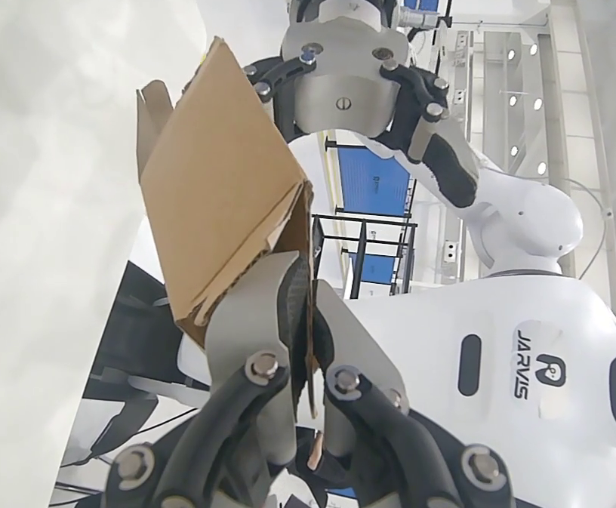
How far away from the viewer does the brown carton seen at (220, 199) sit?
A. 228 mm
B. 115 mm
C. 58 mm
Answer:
B. 115 mm
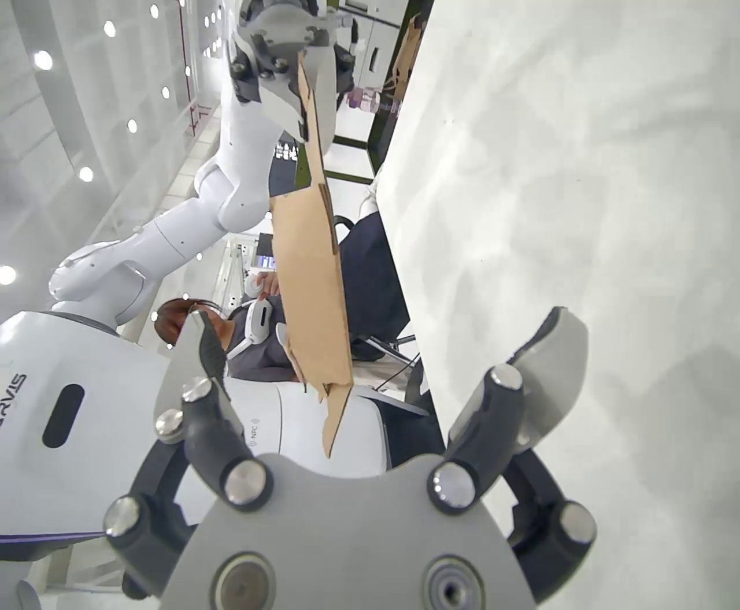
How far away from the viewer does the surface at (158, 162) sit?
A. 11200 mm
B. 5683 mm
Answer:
B. 5683 mm
